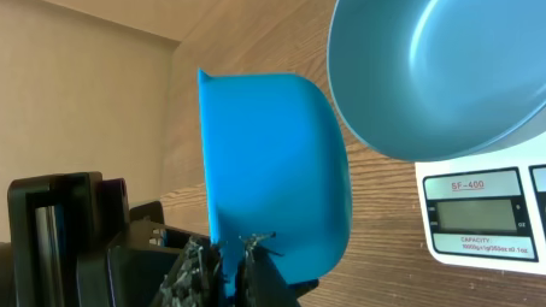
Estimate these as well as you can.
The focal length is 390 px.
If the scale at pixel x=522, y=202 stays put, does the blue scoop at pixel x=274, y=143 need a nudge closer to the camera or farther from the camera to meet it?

Farther.

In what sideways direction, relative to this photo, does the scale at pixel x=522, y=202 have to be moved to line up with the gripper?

Left.

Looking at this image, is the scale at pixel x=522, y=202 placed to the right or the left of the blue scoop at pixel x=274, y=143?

Right.

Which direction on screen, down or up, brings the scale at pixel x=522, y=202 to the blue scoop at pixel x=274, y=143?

Up.

